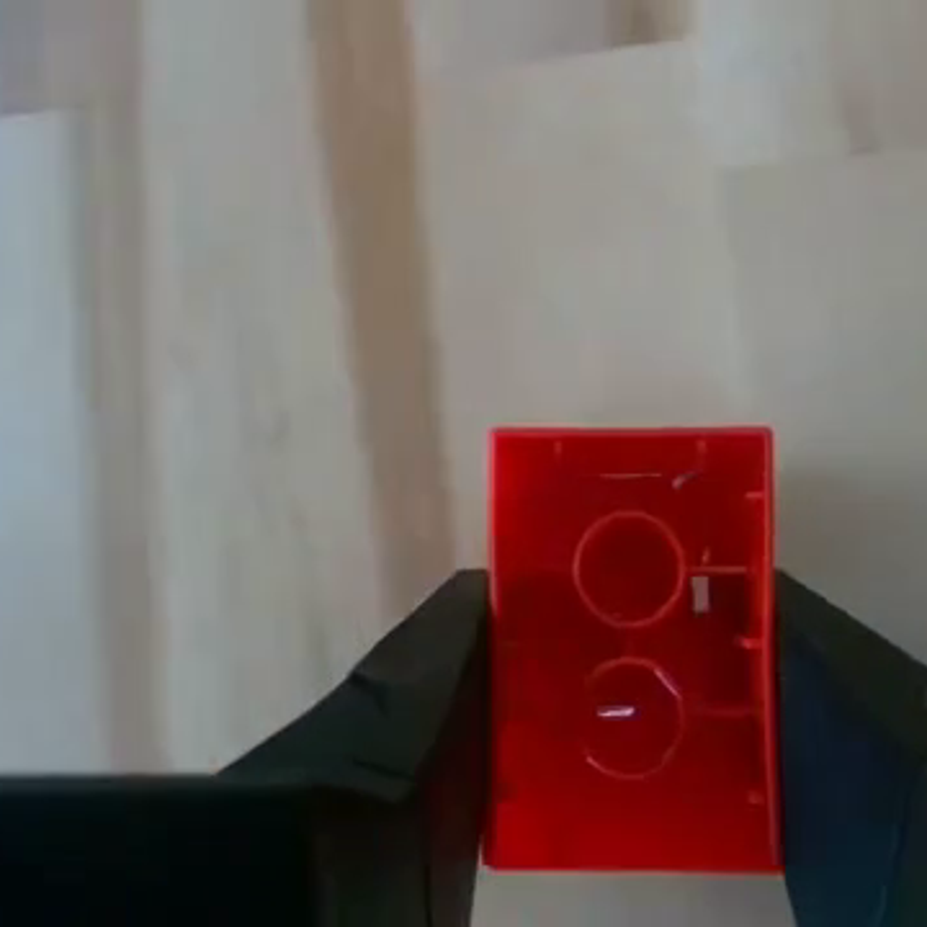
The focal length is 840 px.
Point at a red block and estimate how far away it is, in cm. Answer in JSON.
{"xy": [632, 511], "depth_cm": 9.0}
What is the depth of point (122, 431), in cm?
12.3
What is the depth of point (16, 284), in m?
0.128
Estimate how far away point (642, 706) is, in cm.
9.0
